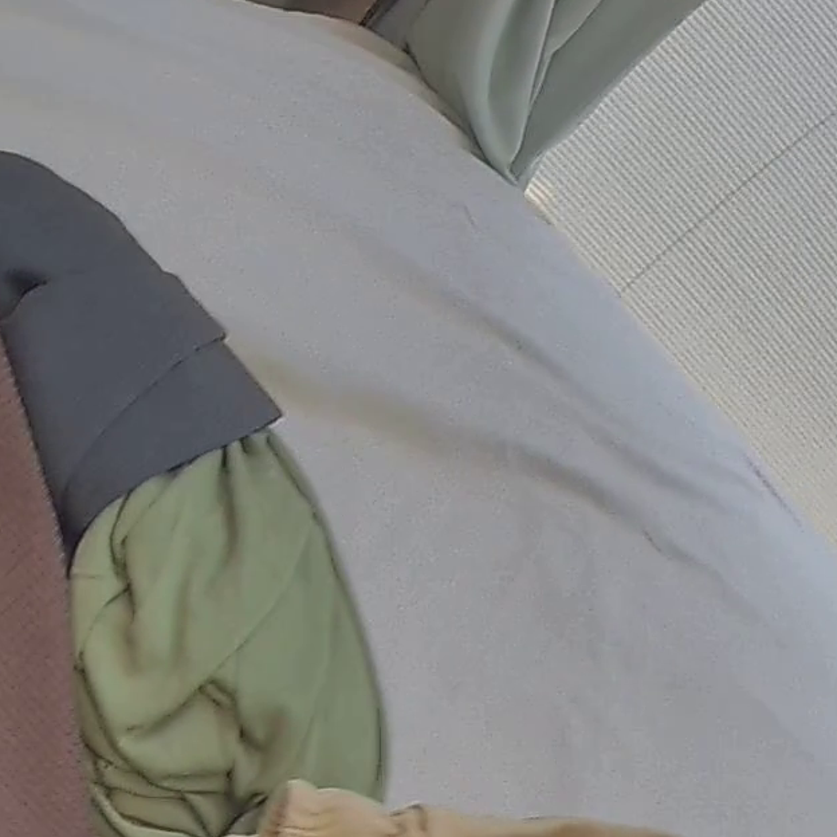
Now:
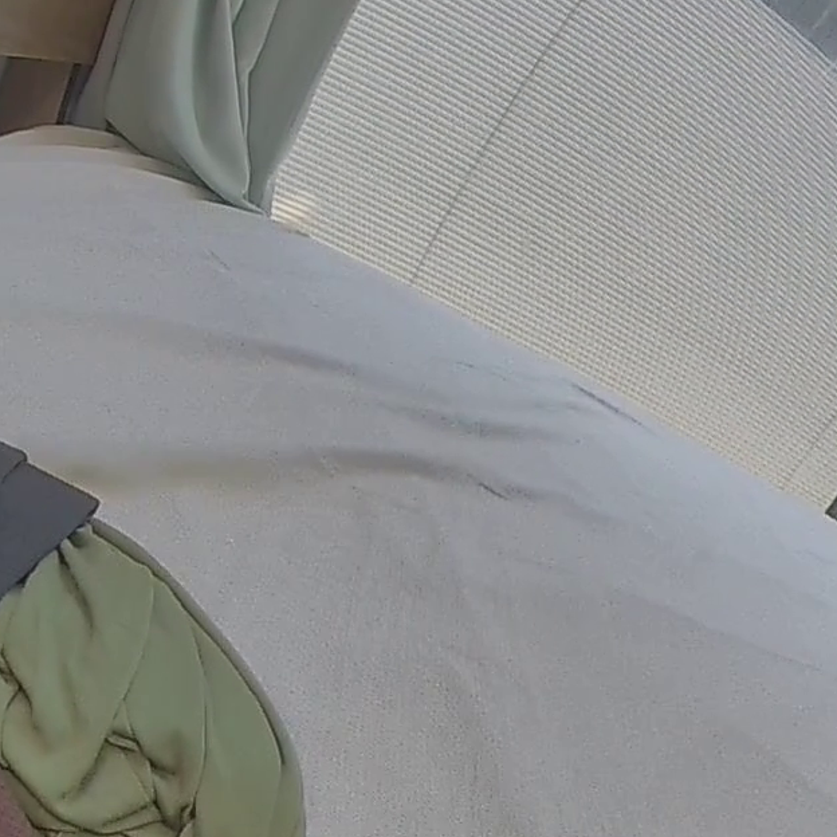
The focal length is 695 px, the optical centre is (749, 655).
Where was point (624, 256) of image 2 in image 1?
[833, 354]
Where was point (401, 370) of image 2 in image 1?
[601, 389]
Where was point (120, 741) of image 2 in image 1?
[216, 692]
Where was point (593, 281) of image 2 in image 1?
[796, 366]
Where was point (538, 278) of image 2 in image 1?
[746, 345]
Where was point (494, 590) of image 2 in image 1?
[627, 648]
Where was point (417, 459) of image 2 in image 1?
[593, 485]
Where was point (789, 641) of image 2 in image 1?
out of view
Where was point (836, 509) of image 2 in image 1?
out of view
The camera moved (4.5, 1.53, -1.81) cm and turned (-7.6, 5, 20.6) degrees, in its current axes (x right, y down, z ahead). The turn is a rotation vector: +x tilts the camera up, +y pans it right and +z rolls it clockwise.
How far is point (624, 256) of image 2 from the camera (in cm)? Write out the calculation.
Same point in image 1: (833, 354)
Lens distortion: too large to triangulate
Depth by eye ≈ 108.1 cm
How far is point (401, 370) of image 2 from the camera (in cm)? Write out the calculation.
Same point in image 1: (601, 389)
Lens distortion: too large to triangulate
Depth by eye ≈ 59.0 cm
